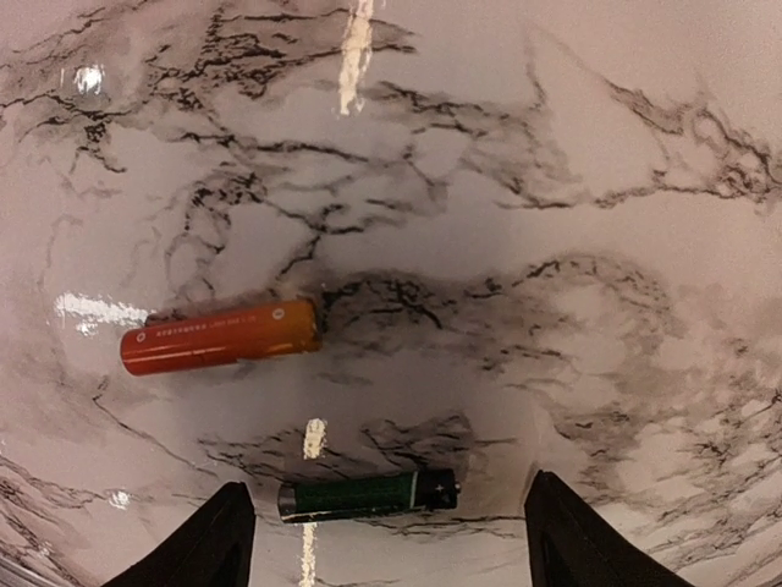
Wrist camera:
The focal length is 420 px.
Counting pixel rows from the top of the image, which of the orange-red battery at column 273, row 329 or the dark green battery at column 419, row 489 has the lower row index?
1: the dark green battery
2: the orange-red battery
2: the orange-red battery
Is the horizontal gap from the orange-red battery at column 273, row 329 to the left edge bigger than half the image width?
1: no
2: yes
1: no
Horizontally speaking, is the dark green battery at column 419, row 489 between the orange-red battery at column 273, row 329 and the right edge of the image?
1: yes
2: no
1: yes
